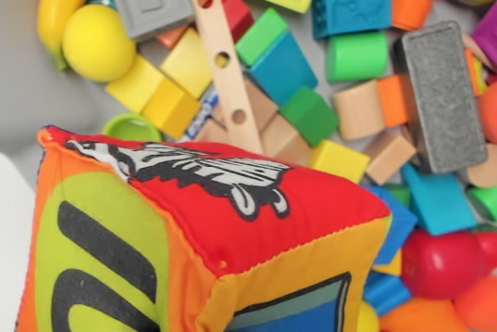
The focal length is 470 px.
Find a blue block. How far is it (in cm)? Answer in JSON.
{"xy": [281, 70], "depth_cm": 42.2}
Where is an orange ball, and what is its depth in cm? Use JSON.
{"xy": [475, 305], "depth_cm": 49.3}
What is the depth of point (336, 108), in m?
0.45
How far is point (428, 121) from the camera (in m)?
0.42
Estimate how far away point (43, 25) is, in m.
0.41
